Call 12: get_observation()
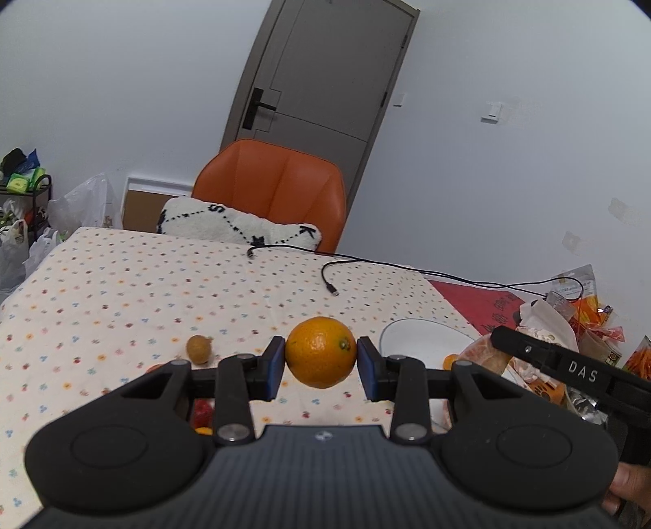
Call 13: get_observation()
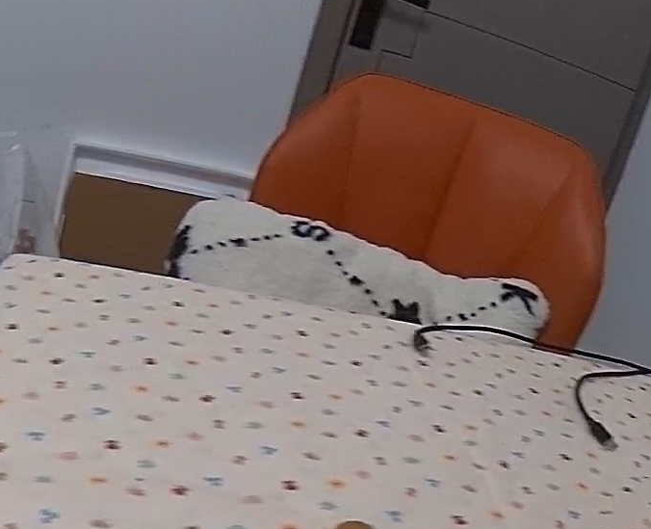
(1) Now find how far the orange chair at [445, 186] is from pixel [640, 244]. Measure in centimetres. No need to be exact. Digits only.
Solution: 92
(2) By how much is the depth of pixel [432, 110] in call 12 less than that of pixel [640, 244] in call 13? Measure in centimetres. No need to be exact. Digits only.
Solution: 36
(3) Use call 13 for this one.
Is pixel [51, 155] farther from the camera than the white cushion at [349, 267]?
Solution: yes
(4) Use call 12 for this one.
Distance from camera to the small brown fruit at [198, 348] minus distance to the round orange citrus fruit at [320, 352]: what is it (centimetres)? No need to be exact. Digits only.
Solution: 12
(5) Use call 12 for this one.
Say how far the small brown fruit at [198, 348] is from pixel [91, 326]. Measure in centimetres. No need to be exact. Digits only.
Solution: 12
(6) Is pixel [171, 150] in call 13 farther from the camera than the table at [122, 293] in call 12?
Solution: yes
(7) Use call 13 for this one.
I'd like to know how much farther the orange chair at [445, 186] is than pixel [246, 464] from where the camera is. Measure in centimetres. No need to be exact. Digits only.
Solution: 64
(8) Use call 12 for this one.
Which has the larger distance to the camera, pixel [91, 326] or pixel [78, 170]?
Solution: pixel [78, 170]
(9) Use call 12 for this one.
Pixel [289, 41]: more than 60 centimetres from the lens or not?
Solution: yes
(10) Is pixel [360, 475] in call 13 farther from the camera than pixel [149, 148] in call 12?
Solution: no
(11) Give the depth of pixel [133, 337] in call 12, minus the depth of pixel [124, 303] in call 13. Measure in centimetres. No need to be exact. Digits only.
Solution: -22
